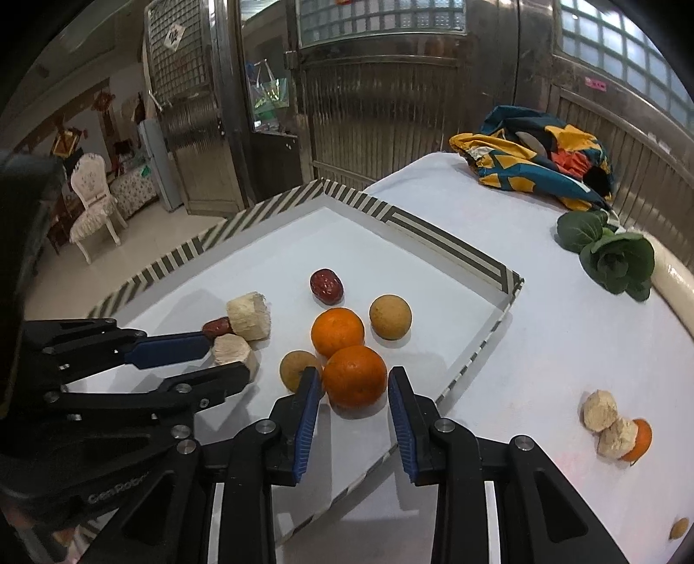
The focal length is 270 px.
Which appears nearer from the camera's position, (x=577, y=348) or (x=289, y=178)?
(x=577, y=348)

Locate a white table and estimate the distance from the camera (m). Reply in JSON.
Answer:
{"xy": [542, 347], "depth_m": 0.161}

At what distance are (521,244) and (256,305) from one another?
26.7 centimetres

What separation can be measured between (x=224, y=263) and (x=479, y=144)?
39.5 cm

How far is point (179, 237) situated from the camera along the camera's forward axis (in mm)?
1737

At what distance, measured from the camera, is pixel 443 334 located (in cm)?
17.2

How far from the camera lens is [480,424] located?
0.13m

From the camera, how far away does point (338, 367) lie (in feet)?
0.41

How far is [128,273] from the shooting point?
1.50 metres

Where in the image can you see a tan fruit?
(299, 370)

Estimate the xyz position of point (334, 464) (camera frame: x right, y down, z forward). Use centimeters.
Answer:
(-0.8, 8.1, 12.2)

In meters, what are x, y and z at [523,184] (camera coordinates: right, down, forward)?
(0.263, -0.187, 0.309)

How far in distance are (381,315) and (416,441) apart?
0.301ft

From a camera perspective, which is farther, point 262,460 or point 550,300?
point 550,300

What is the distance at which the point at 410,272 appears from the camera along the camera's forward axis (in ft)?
0.69

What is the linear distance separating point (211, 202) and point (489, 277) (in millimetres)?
2185

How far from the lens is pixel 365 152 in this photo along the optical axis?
768 millimetres

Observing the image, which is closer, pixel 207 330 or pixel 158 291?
pixel 207 330

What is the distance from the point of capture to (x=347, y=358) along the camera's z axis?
0.416ft
